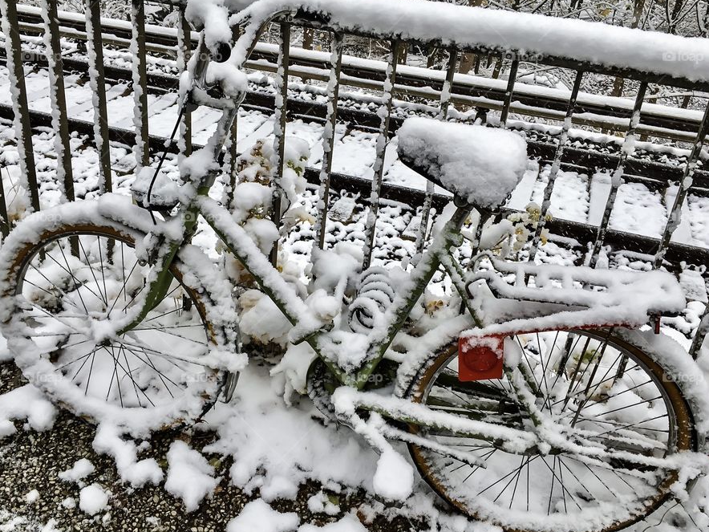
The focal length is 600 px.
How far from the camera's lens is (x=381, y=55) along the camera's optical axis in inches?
618

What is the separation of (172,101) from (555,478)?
661 cm

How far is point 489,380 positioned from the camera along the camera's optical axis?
8.34ft

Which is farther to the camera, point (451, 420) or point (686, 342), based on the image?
point (686, 342)

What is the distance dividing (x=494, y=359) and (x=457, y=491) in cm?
64

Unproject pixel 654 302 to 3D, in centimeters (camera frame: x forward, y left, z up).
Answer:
(197, -97, -12)

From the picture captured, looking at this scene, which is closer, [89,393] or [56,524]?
[56,524]

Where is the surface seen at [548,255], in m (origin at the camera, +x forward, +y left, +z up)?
(4.86, -1.56, 0.08)

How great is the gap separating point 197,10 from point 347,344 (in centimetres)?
130

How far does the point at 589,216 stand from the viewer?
592 centimetres

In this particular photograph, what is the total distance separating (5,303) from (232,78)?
147 cm

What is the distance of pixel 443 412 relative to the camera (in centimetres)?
235

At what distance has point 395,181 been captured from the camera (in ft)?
19.6

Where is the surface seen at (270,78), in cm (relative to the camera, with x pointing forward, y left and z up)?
(839, 117, 262)

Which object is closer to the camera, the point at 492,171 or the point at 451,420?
the point at 492,171

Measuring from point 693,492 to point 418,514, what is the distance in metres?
1.07

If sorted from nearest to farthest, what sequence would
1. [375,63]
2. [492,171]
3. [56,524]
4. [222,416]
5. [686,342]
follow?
1. [492,171]
2. [56,524]
3. [222,416]
4. [686,342]
5. [375,63]

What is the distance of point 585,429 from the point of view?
2639 millimetres

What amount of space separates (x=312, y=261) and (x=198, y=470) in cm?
100

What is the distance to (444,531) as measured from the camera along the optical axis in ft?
7.81

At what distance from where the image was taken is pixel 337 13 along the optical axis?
2200 mm

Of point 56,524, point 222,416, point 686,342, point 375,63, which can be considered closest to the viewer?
point 56,524

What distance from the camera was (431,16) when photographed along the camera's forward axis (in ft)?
7.05
